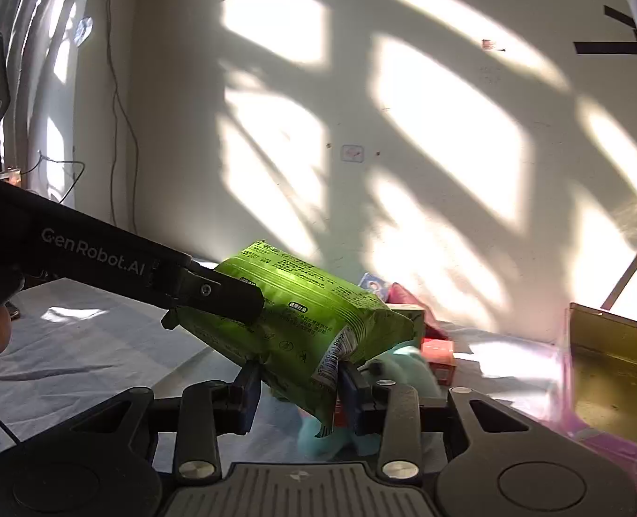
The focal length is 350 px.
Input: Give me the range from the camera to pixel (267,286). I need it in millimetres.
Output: 161 millimetres
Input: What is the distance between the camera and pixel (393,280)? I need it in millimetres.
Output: 504 millimetres
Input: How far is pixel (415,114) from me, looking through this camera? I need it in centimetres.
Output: 42.7 centimetres
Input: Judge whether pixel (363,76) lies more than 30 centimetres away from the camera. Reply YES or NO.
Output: YES
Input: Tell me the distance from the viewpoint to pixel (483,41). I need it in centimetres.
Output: 35.3 centimetres
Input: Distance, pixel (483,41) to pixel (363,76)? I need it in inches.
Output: 7.0 inches
